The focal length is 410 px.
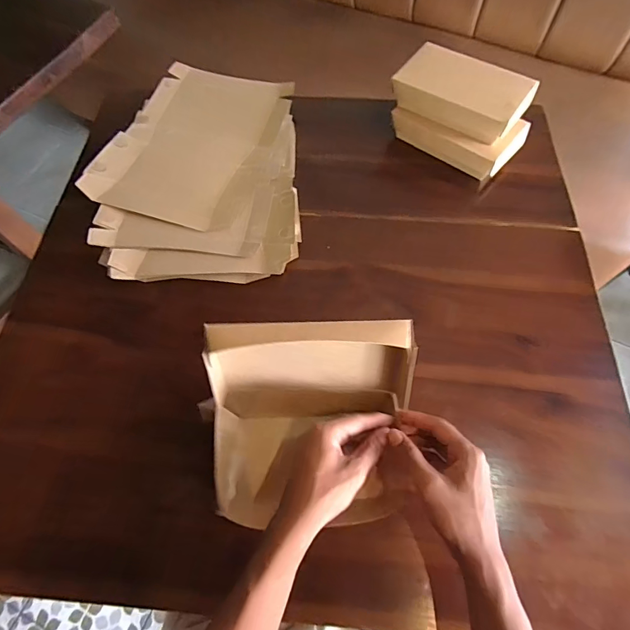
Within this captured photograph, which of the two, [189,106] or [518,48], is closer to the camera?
[189,106]

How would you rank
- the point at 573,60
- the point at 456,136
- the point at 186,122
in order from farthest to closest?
the point at 573,60, the point at 186,122, the point at 456,136

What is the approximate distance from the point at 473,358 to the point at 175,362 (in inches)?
14.60

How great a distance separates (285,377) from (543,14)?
1.319 meters

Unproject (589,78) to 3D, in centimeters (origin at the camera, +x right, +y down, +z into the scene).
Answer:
(78.0, -67.2, 117.3)

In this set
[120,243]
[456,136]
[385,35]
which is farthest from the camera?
[385,35]

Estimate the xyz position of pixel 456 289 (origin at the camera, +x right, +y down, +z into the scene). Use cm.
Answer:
(18.0, -3.3, 52.4)

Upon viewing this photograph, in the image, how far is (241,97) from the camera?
30.07 inches

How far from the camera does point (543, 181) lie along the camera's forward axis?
2.172 ft

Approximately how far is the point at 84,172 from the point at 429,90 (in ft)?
1.748

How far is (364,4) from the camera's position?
51.71 inches

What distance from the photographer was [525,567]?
42.8 cm

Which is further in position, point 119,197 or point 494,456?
point 119,197

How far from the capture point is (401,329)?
1.198 ft

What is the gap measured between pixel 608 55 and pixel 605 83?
0.069 m

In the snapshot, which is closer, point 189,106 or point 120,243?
point 120,243

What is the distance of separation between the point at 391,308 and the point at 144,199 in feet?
1.382

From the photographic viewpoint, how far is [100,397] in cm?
50.4

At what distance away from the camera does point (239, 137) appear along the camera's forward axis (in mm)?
764

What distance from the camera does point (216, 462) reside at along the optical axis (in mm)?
414

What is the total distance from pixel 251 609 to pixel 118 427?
0.276 meters

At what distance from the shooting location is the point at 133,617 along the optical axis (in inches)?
40.18

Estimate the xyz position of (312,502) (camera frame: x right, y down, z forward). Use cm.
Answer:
(-0.2, 15.9, 35.1)
